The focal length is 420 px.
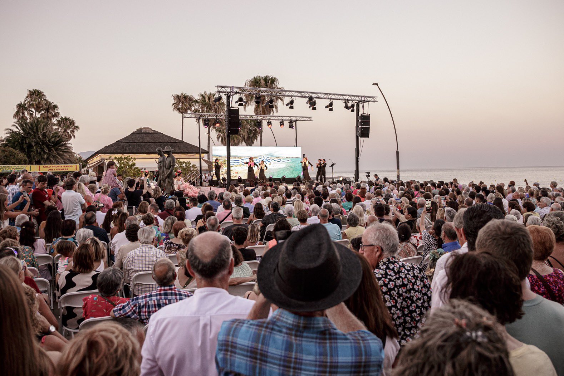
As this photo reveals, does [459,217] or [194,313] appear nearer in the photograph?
[194,313]

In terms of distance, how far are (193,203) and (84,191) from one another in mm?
2186

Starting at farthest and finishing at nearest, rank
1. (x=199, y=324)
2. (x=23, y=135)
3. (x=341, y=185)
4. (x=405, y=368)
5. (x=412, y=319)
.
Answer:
1. (x=23, y=135)
2. (x=341, y=185)
3. (x=412, y=319)
4. (x=199, y=324)
5. (x=405, y=368)

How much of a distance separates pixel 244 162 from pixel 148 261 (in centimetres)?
2397

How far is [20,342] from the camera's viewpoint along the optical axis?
1.61 m

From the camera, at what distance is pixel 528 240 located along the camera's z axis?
2.22 meters

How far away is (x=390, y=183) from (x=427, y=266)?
15146 millimetres

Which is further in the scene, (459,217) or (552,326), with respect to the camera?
(459,217)

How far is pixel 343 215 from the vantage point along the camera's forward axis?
8552mm

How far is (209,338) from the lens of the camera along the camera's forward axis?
6.57ft

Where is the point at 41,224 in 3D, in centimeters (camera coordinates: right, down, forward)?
(-405, 62, 712)

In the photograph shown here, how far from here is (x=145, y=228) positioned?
4958mm

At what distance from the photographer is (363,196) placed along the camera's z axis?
36.8 ft

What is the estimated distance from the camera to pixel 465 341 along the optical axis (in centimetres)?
111

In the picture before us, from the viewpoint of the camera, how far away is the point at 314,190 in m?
14.5

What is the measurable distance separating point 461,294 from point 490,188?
1222 centimetres

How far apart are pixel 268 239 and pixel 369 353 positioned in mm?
5126

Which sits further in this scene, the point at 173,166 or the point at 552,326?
the point at 173,166

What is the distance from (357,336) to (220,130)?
39358 mm

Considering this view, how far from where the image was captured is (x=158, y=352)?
199cm

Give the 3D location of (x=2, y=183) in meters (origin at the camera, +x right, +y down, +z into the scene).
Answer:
(-7.02, -0.12, 10.65)

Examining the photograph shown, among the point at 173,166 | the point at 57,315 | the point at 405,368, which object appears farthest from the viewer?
the point at 173,166

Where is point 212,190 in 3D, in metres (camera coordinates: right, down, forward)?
(-1.60, 0.07, 9.74)
